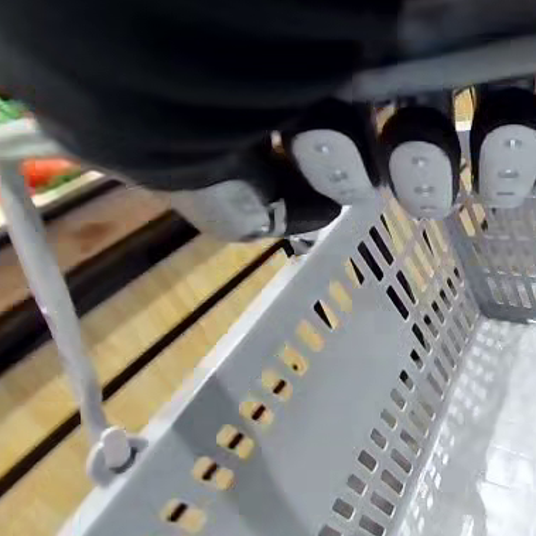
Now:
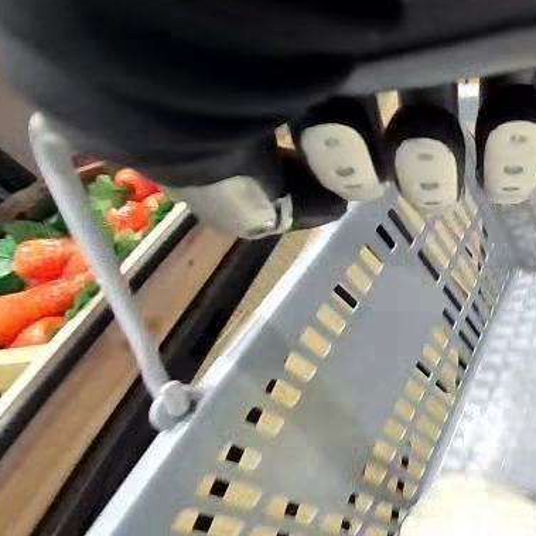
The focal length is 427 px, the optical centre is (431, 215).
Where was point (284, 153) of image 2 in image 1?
on the gripper
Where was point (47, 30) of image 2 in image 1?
on the gripper
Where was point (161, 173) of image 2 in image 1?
on the gripper
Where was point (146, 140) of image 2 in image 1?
on the gripper
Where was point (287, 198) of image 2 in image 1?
on the gripper
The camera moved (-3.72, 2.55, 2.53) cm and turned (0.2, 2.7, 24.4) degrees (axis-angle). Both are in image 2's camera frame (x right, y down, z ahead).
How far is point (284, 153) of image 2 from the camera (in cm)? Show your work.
Same point in image 1: it moves with the camera, so can't triangulate
Depth by eye ≈ 9.6 cm
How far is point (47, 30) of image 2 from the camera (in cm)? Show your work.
Same point in image 1: it moves with the camera, so can't triangulate
Depth by eye ≈ 4.7 cm
